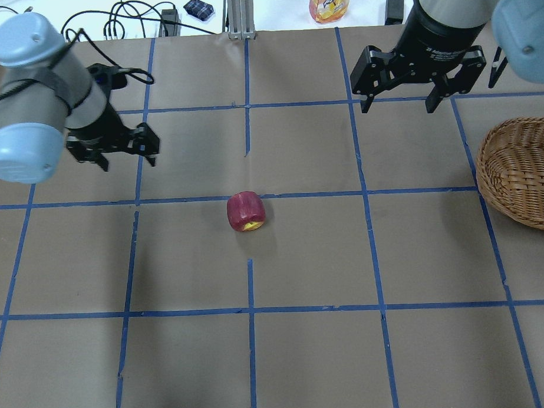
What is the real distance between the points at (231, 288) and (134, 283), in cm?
19.7
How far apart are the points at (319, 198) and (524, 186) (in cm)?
41.0
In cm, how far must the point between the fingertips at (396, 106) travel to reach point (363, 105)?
5.2
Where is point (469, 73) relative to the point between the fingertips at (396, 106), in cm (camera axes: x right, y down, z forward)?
5.8, -2.1, -8.1
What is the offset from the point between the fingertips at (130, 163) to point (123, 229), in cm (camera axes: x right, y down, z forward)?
-4.3, 12.8, 10.5
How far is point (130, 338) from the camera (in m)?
0.77
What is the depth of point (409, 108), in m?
0.95
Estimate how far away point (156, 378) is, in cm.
74.5
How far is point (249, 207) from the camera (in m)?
0.80
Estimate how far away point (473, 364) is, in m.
0.73
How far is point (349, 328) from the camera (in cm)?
76.5
